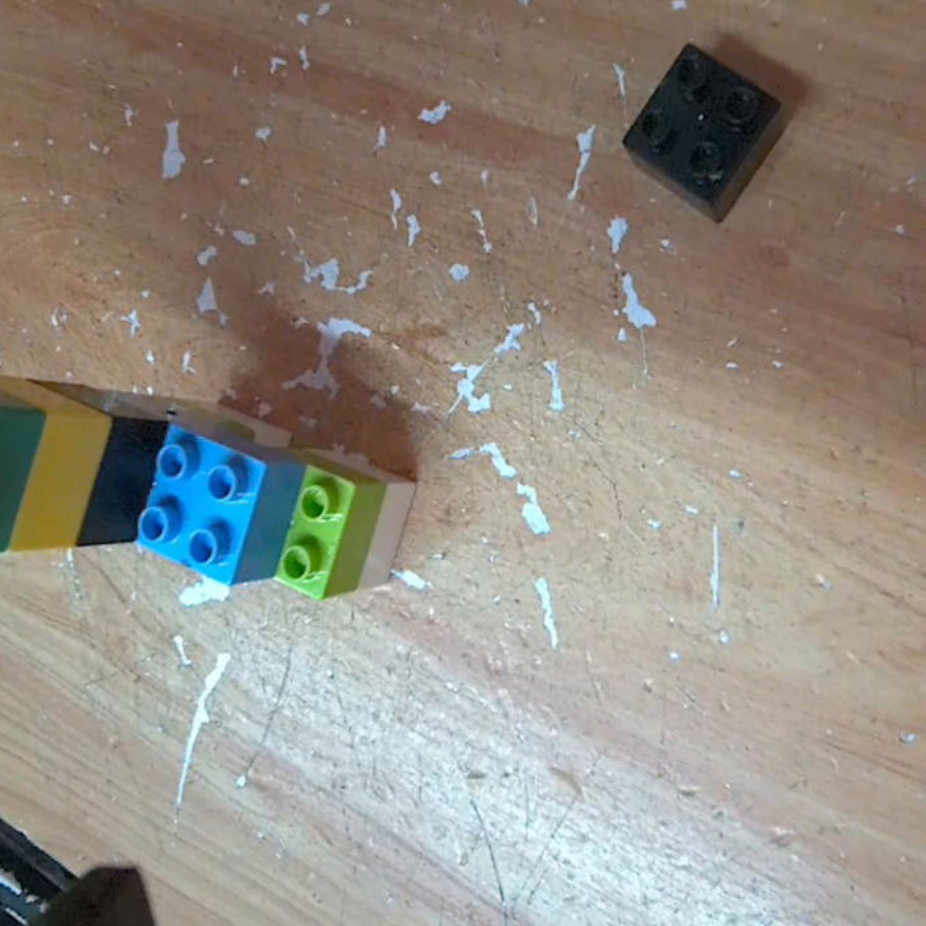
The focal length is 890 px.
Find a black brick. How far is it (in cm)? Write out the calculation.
Location: (704, 131)
Endpoints: (652, 95), (757, 168)
Size in pixels = sqrt((757 - 652)^2 + (168 - 95)^2) = 128 px
Physical size: about 3.5 cm
Distance from the camera = focal length * physical size / size in pixels = 890 * 3.5 / 128 = 24.3 cm
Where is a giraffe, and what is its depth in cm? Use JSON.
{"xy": [196, 497], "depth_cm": 23.3}
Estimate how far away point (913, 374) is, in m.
0.239
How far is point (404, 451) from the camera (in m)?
0.281
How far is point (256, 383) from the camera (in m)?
0.299
